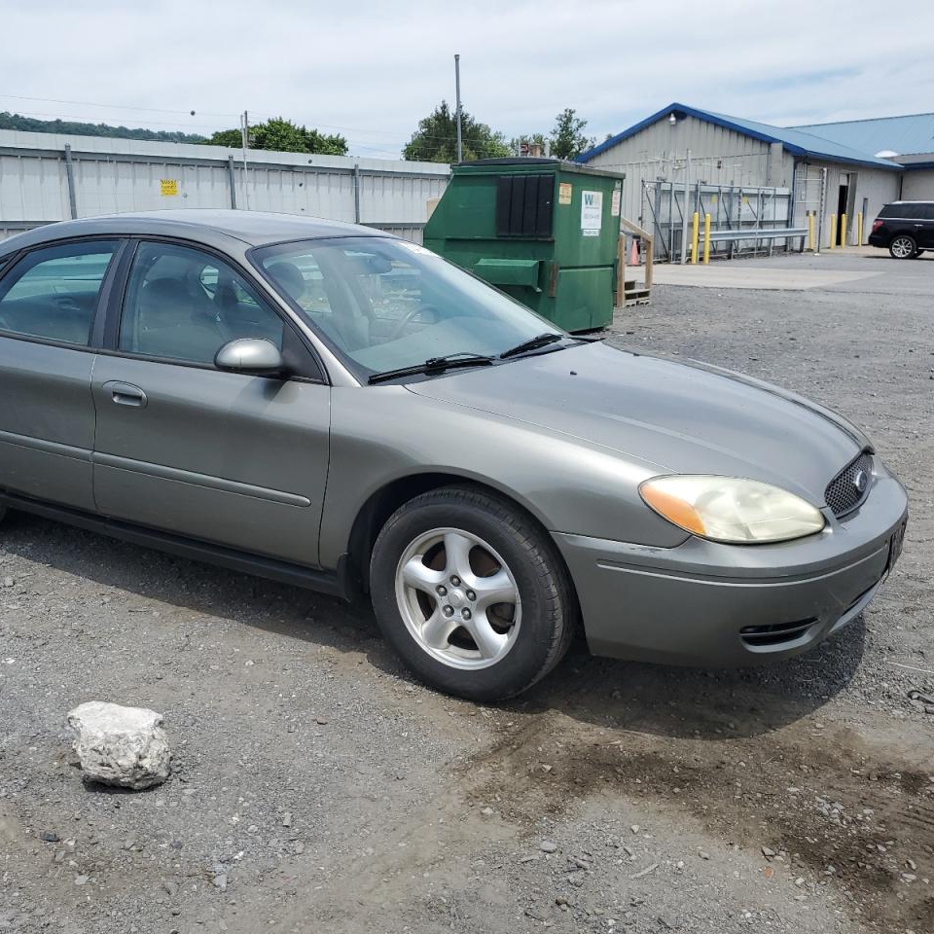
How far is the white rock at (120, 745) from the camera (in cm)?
298.0
